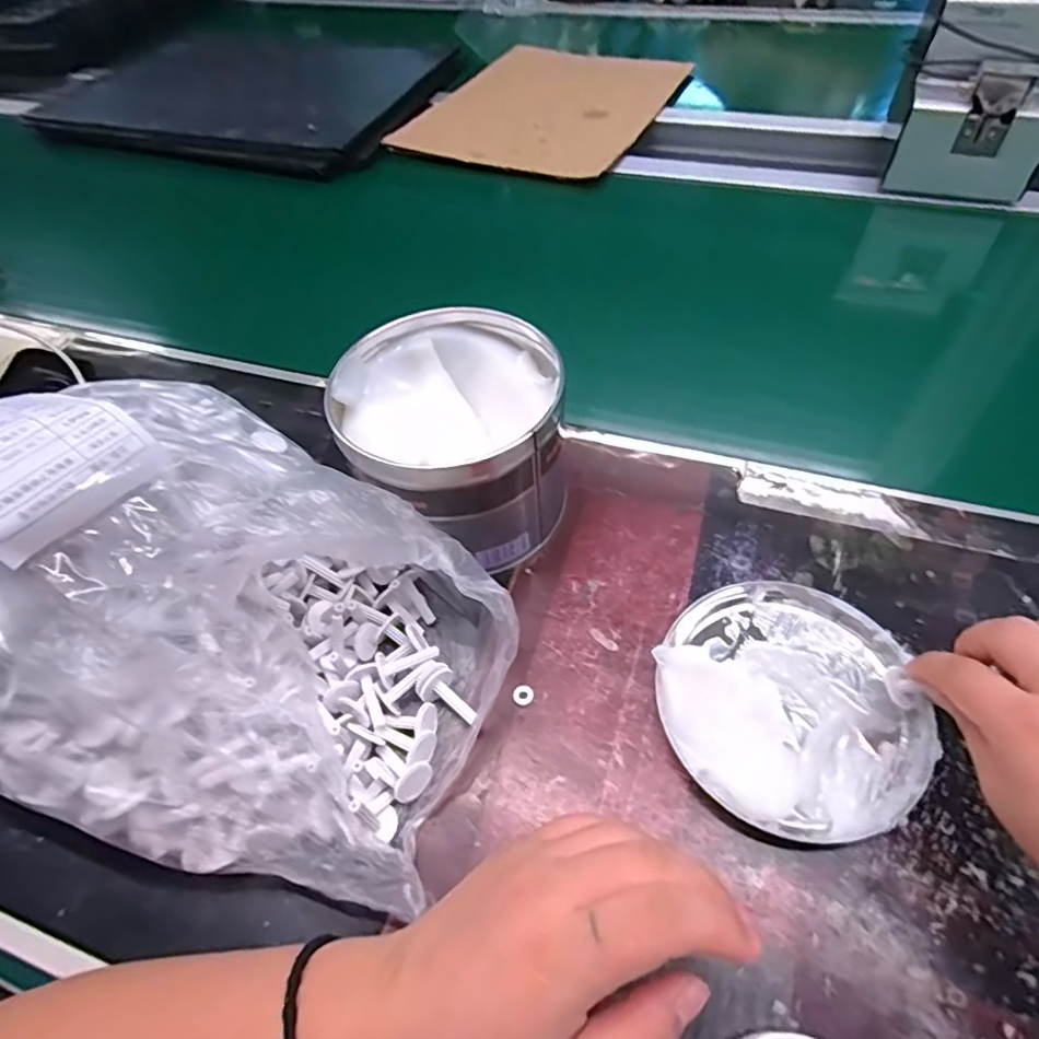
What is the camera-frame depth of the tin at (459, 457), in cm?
37.3
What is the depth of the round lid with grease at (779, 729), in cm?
30.8
